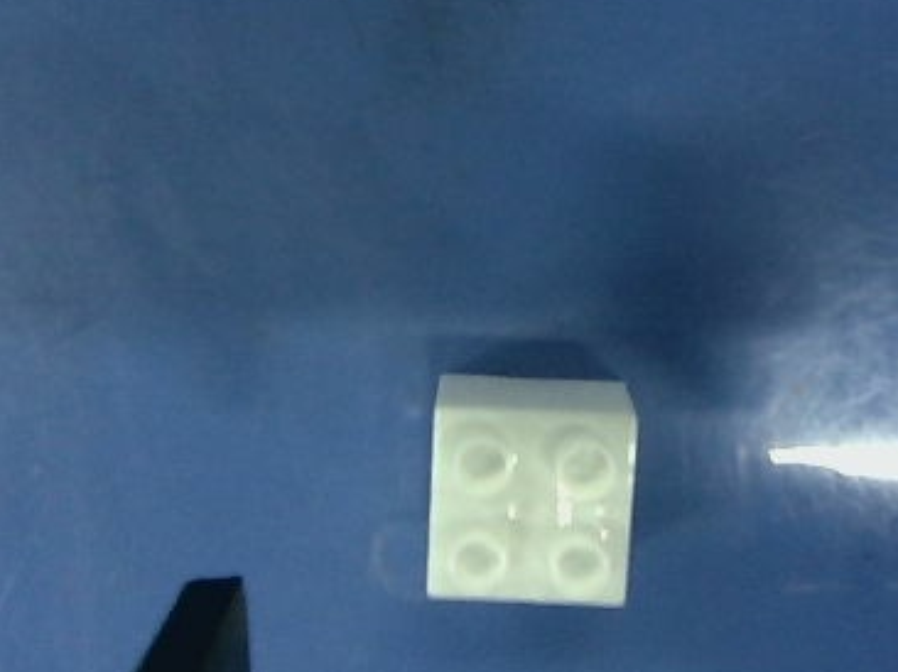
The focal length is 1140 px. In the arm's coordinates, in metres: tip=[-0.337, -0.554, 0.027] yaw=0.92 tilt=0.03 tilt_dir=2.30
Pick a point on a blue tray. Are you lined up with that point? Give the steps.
Blue tray: at (278, 8)
Where the gripper would land: (590, 534)
Error right in the image ≈ -0.050 m
Error up in the image ≈ 0.085 m
Image right, in the arm's axes = (cos(yaw), sin(yaw)) = (cos(0.92), sin(0.92)) = (0.606, 0.796)
Image up, in the arm's axes = (-sin(yaw), cos(yaw)) = (-0.796, 0.606)
Move = error right * image right + error up * image up = -0.050 * (0.606, 0.796) + 0.085 * (-0.796, 0.606) = (-0.098, 0.012) m
Goal = tip + move = (-0.337, -0.554) + (-0.098, 0.012) = (-0.435, -0.542) m
Distance to move = sqrt((-0.098)^2 + 0.012^2) = 0.099 m
Lined up (within 0.02 m)? 0.099 >= 0.02, so no
